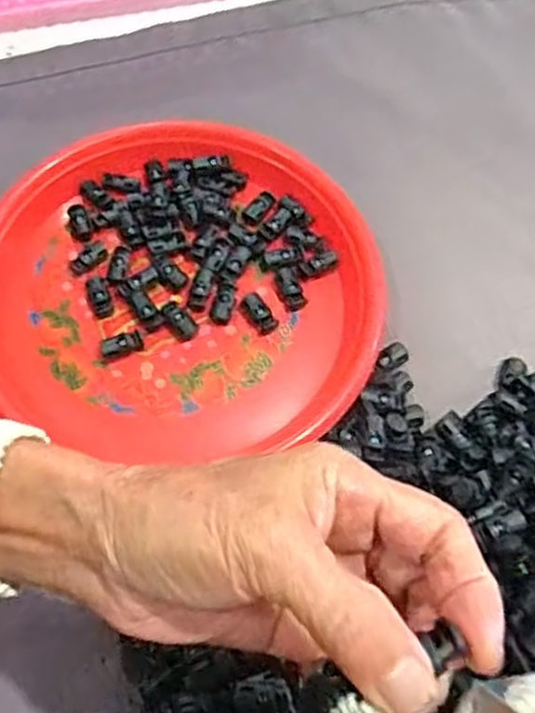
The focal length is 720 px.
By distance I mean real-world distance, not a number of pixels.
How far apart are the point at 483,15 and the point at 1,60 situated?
0.396 metres

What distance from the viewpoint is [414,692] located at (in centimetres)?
19.7

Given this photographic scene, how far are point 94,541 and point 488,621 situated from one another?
0.114 m

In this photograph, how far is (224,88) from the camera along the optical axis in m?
0.550

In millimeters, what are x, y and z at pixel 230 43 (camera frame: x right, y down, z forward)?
(-33, -257, 571)

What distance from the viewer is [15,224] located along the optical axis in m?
0.460

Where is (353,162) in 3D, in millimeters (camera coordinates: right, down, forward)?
(60, -145, 535)

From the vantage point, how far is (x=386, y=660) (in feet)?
0.642

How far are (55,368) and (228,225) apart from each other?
0.491 feet

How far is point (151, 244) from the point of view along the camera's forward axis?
476 mm

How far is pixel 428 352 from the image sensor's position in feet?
1.556

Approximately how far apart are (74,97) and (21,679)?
16.27 inches

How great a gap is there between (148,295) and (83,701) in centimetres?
23.1

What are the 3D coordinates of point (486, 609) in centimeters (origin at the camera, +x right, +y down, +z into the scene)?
(5.9, 6.9, 21.9)

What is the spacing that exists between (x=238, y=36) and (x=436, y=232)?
23.3cm

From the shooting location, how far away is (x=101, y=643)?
14.97 inches

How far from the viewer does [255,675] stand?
14.30 inches

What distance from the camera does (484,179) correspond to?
530 mm
